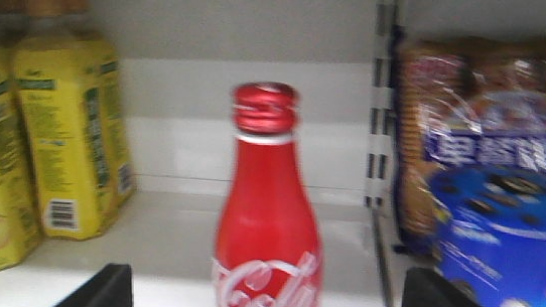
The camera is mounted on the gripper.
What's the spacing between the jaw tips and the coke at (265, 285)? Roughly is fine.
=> 10cm
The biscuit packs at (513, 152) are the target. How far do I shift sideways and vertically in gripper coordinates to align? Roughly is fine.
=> 20cm to the right, then 6cm down
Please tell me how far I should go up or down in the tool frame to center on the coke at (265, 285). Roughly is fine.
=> 5cm down
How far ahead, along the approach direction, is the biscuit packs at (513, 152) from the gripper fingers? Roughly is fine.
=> 28cm
